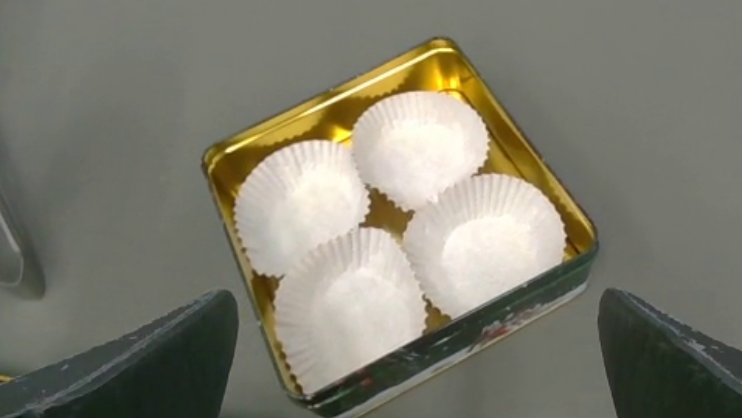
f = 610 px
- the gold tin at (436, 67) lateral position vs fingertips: Right 0.3 in
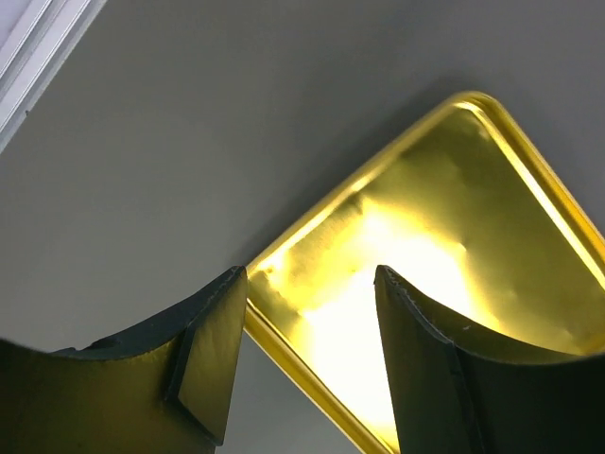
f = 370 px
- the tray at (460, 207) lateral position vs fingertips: Right 3.2 in
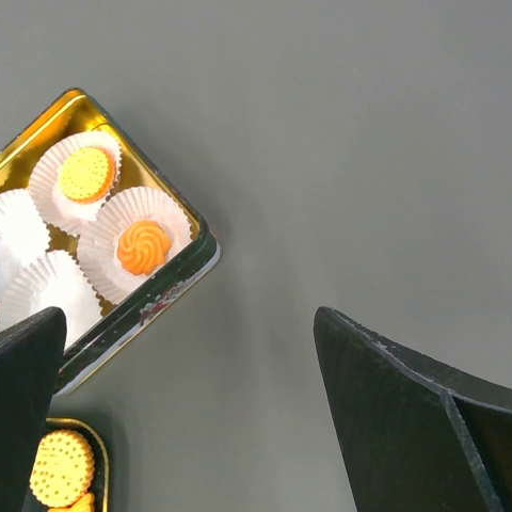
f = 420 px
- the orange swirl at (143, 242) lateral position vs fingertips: Left 1.5 in
